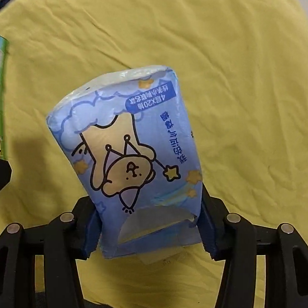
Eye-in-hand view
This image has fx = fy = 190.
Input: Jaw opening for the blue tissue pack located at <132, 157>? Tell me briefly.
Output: About 2.1 in.
